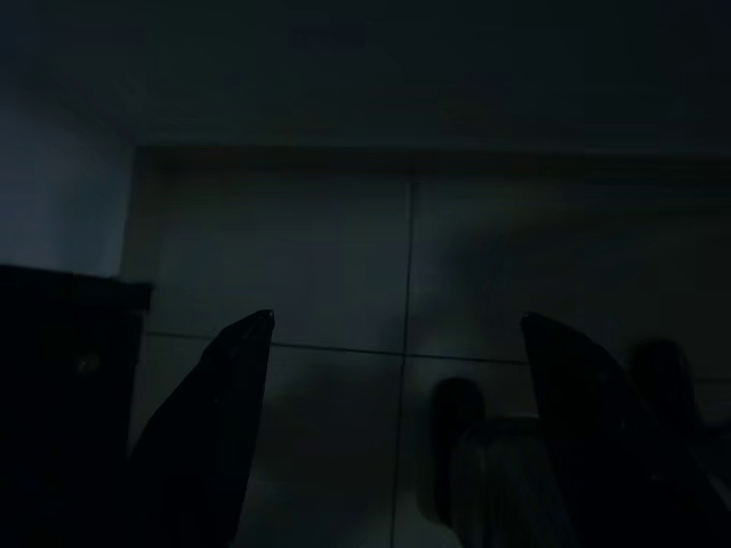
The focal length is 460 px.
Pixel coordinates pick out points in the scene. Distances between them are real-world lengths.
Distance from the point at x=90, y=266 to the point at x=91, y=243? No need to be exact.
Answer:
Best guess: 3 cm.
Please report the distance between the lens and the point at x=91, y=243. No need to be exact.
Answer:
Depth: 55 cm.
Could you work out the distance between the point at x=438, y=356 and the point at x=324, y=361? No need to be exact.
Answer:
Around 15 cm.
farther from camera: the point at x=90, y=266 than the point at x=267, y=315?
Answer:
yep
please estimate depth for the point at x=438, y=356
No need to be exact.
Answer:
Estimated at 61 cm.
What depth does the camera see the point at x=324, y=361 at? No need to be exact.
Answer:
I'd say 62 cm.
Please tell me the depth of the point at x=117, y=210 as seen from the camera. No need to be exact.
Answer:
58 cm from the camera.
